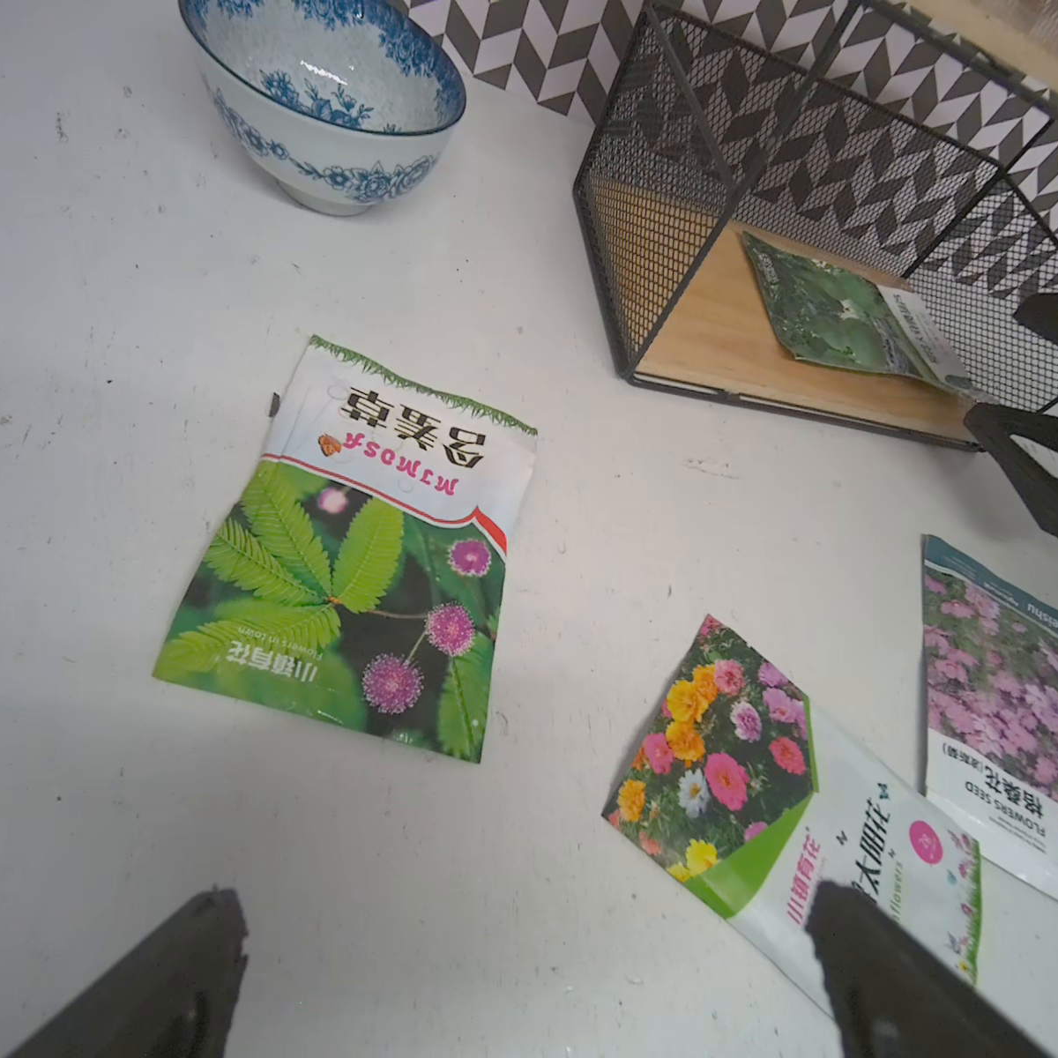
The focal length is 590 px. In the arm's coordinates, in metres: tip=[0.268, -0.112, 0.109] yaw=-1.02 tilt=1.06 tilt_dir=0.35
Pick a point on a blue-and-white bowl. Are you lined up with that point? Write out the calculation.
Blue-and-white bowl: at (335, 85)
Where the gripper would land if lowered vertically: (367, 912)
Offset right in the image ≈ -0.060 m
Offset up in the image ≈ 0.342 m
Image right, in the arm's axes = (cos(yaw), sin(yaw)) = (cos(-1.02), sin(-1.02)) = (0.523, -0.852)
Image up, in the arm's axes = (-sin(yaw), cos(yaw)) = (0.852, 0.523)
Move = offset right · image right + offset up · image up = -0.060 · (0.523, -0.852) + 0.342 · (0.852, 0.523) = (0.260, 0.230) m
Target = tip + move = (0.268, -0.112) + (0.260, 0.230) = (0.528, 0.118) m
Length of the move = √(0.260² + 0.230²) = 0.347 m
Lined up (within 0.02 m)? 0.347 ≥ 0.02, so no
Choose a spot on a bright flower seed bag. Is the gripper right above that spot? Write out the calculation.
Bright flower seed bag: at (340, 604)
Where the gripper would land if lowered vertically: (367, 912)
Offset right in the image ≈ -0.019 m
Offset up in the image ≈ 0.088 m
Image right, in the arm's axes = (cos(yaw), sin(yaw)) = (cos(-1.02), sin(-1.02)) = (0.523, -0.852)
Image up, in the arm's axes = (-sin(yaw), cos(yaw)) = (0.852, 0.523)
Move = offset right · image right + offset up · image up = -0.019 · (0.523, -0.852) + 0.088 · (0.852, 0.523) = (0.065, 0.062) m
Target = tip + move = (0.268, -0.112) + (0.065, 0.062) = (0.333, -0.050) m
Length of the move = √(0.065² + 0.062²) = 0.090 m
Lined up (within 0.02 m)? 0.090 ≥ 0.02, so no
